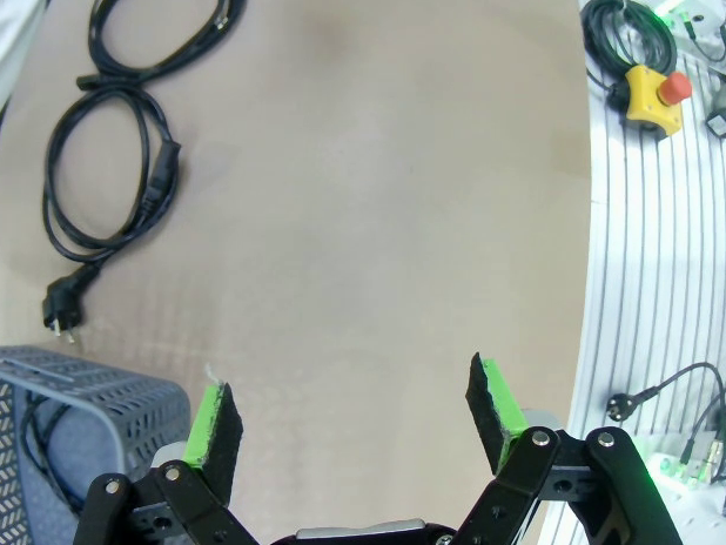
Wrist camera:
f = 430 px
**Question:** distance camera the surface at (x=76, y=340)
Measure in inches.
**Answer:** 12.4in

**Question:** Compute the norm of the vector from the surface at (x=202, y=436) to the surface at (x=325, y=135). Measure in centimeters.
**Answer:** 27.0cm

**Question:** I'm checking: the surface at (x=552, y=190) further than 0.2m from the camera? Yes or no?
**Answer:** yes

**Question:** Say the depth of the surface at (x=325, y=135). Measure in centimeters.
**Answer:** 32.7cm

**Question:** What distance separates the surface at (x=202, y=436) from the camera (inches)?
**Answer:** 4.1in

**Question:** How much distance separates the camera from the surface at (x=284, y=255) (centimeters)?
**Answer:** 32.1cm

